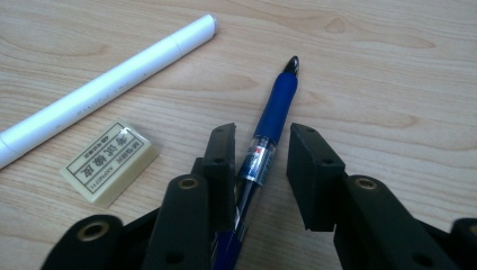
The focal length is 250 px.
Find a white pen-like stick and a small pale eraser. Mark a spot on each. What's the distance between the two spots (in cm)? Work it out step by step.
White pen-like stick: at (41, 126), depth ~ 11.1 cm
Small pale eraser: at (104, 170), depth ~ 9.8 cm
Gap in the image plane ~ 4.1 cm
Depth gap = 11.1 - 9.8 = 1.3 cm
Distance = sqrt(gap in the image plane**2 + depth gap**2) = sqrt(4.1**2 + 1.3**2) = 4.3 cm
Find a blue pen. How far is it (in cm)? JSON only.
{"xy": [253, 169], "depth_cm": 10.0}
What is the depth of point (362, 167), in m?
0.112
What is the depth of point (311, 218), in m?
0.075
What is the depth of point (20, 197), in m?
0.106
